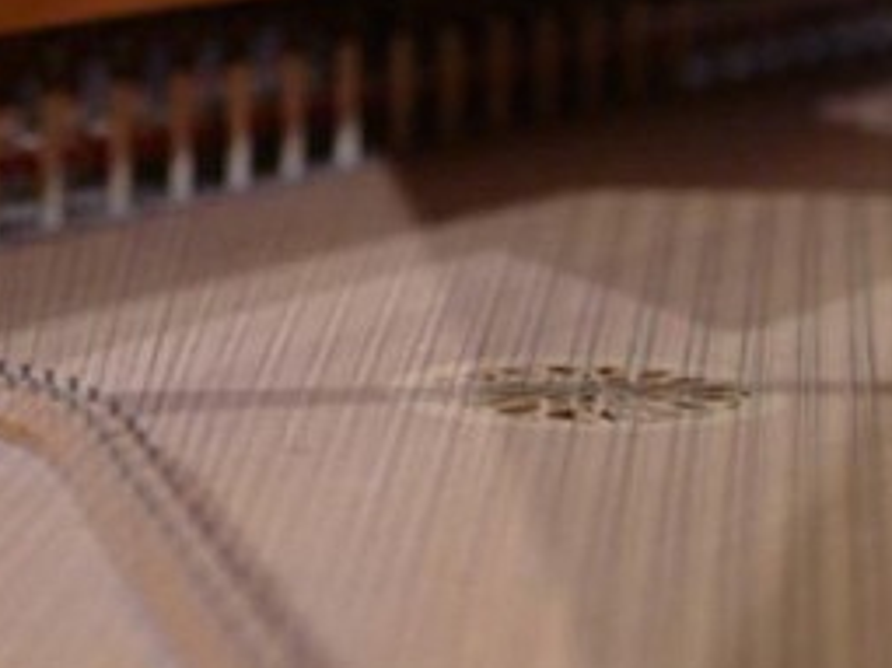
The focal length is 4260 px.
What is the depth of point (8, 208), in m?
1.312
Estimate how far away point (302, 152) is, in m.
1.396
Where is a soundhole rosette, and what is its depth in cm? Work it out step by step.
Pixel: (592, 393)
Edge pixels: (435, 386), (750, 396)
Size in pixels = √((750 - 435)² + (396 - 386)²) = 315 px
Physical size ≈ 8.0 cm
Distance from the camera = focal length × physical size / size in pixels = 4260 × 8.0 / 315 = 108.2 cm
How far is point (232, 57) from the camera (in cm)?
139.7
